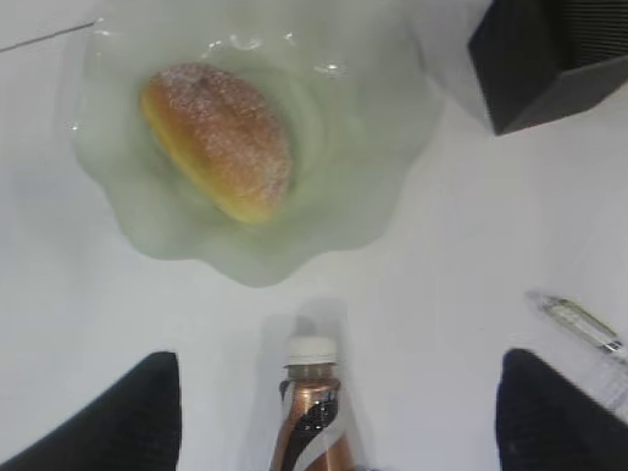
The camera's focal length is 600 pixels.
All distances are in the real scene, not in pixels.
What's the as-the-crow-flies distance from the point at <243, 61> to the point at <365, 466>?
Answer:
11.1 inches
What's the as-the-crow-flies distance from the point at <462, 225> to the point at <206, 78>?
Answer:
7.6 inches
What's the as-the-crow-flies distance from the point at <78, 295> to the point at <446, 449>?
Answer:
10.3 inches
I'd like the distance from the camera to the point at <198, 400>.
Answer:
15.5 inches
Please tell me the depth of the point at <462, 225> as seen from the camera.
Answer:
16.1 inches
